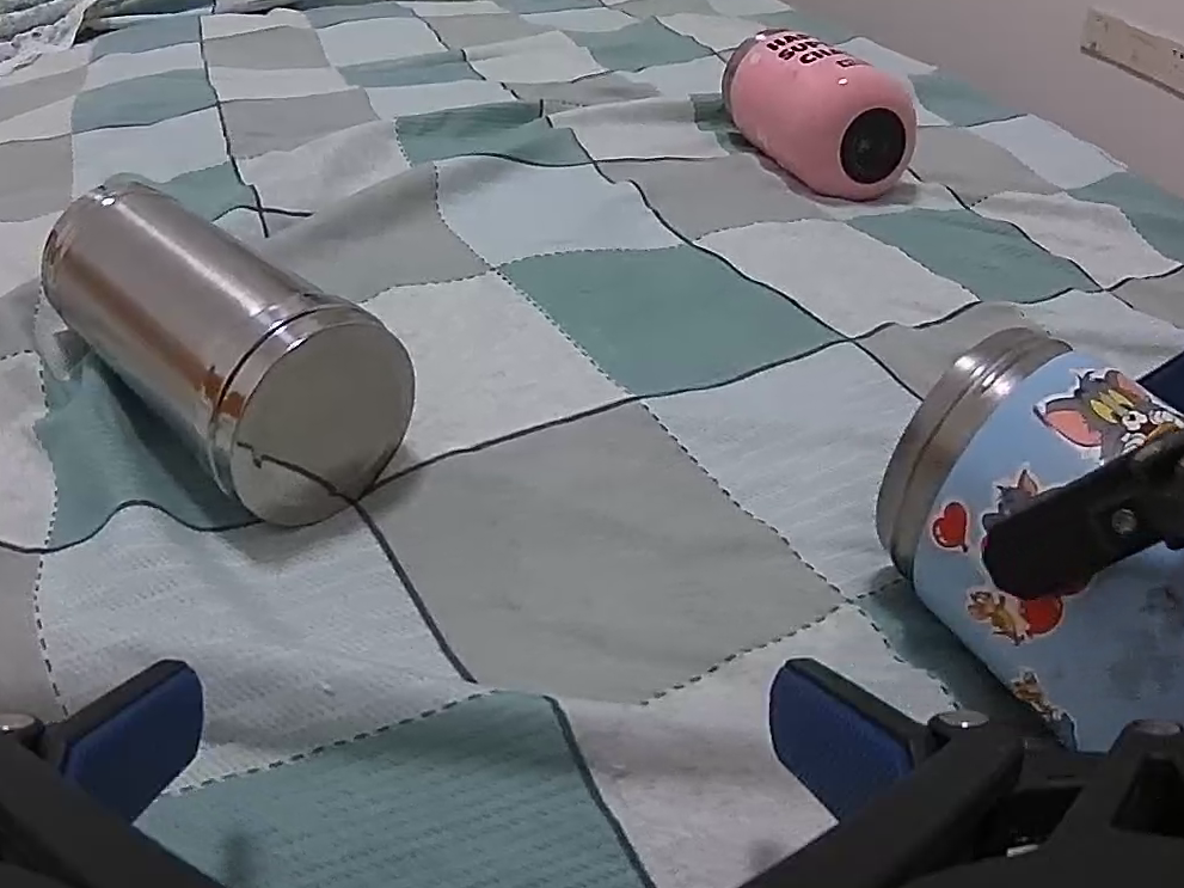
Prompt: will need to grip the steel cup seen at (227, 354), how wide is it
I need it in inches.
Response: That'd be about 2.2 inches.

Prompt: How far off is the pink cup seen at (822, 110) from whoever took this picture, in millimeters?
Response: Roughly 427 millimeters from the viewpoint.

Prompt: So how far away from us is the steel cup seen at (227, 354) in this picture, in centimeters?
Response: 22.7 centimeters.

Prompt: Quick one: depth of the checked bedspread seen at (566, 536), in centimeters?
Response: Around 24.3 centimeters.

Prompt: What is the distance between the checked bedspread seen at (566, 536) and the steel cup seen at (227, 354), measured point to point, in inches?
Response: Around 4.1 inches, point to point.

